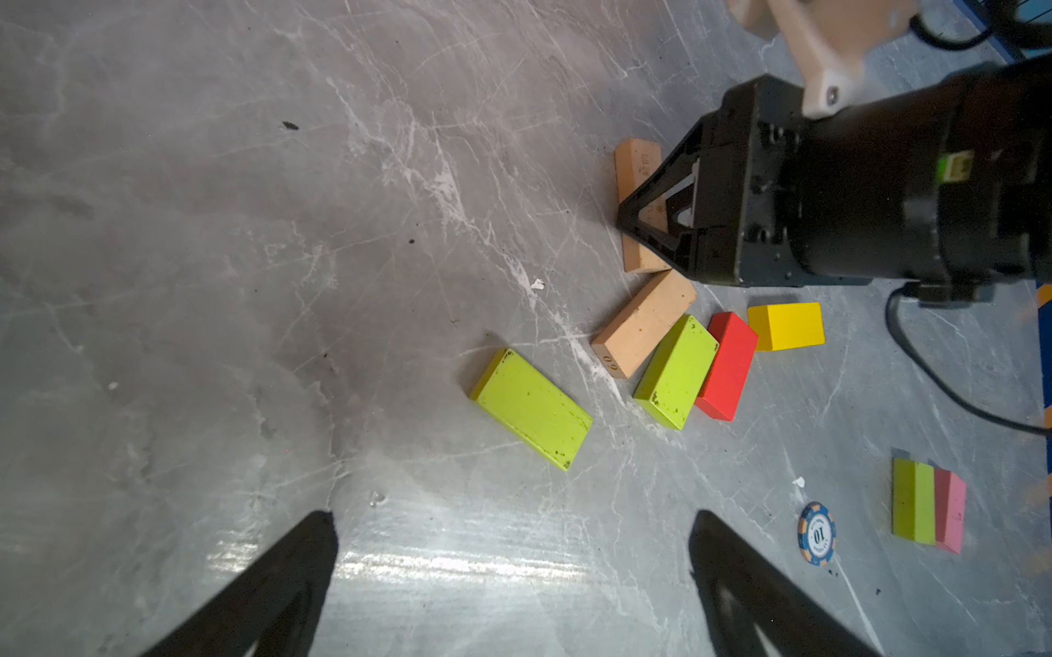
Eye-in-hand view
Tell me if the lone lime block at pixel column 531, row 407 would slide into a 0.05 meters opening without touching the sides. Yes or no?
Yes

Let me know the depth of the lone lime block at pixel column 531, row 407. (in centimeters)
18.3 centimeters

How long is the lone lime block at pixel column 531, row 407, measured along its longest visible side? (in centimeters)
6.3 centimeters

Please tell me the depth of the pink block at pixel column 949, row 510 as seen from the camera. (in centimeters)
31.9 centimeters

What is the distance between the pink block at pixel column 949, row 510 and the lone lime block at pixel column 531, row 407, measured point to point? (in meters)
0.409 meters

